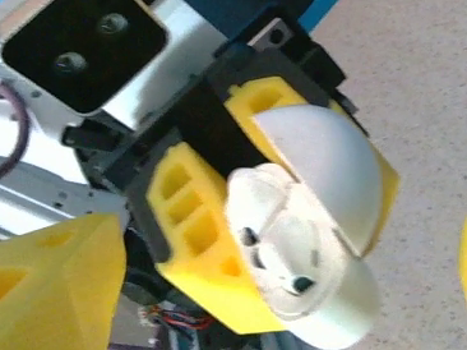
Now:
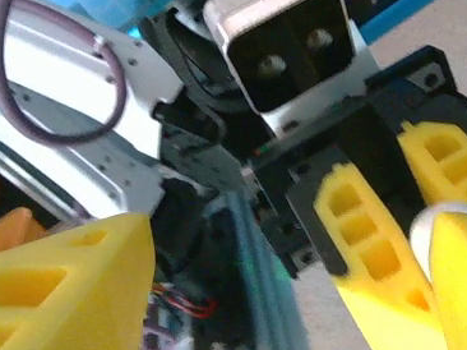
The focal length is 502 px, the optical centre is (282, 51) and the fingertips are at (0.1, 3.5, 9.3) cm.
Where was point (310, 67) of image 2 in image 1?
[116, 54]
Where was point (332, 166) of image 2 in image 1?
[167, 150]
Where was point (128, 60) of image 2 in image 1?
[31, 94]
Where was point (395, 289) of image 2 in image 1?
[211, 262]
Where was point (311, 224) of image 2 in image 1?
[143, 213]
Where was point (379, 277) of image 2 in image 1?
[198, 253]
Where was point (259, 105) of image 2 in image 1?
[78, 106]
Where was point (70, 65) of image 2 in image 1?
out of view
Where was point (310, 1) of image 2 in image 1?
out of view
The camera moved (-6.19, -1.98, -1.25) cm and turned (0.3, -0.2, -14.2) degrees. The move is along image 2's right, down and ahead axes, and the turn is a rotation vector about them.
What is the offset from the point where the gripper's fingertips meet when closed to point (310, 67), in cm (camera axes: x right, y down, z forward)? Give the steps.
Match in image 1: (116, 54)
Lens distortion: small
Corrected for the turn = (116, 54) rotated by (-0.3, 0.2, 14.2) degrees = (122, 16)
Shift in x = 122 − 310 = -188 px
Pixels from centre = 122 − 282 = -160 px
Depth = (focal length × move right − pixels from centre × move ahead) / shift = (502 × (-6.19) − (-160) × (-1.25)) / (-188) = (-3107.38 − 200) / (-188) = -3307.38 / (-188) = 17.6 cm
Right of the camera = (x − centre x) × depth / focal length = (310 − 282) × 17.6 / 502 = 1.0 cm
Down from the camera = (y − centre y) × depth / focal length = (67 − 51) × 17.6 / 502 = 0.6 cm
Offset = (right, down, depth) − fingertips = (1.0, 0.6, 17.6) − (0.1, 3.5, 9.3) = (0.9, -2.9, 8.3) cm
If I closed now, would that point be between the fingertips? no
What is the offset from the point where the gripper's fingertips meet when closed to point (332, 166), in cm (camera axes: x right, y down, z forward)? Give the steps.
Match in image 1: (167, 150)
Lens distortion: small
Corrected for the turn = (167, 150) rotated by (-0.3, 0.2, 14.2) degrees = (148, 122)
Shift in x = 148 − 332 = -184 px
Pixels from centre = 148 − 282 = -134 px
Depth = (focal length × move right − pixels from centre × move ahead) / shift = (502 × (-6.19) − (-134) × (-1.25)) / (-184) = (-3107.38 − 167.5) / (-184) = -3274.88 / (-184) = 17.8 cm
Right of the camera = (x − centre x) × depth / focal length = (332 − 282) × 17.8 / 502 = 1.8 cm
Down from the camera = (y − centre y) × depth / focal length = (166 − 51) × 17.8 / 502 = 4.1 cm
Offset = (right, down, depth) − fingertips = (1.8, 4.1, 17.8) − (0.1, 3.5, 9.3) = (1.7, 0.6, 8.5) cm
If I closed now, would that point be between the fingertips? no
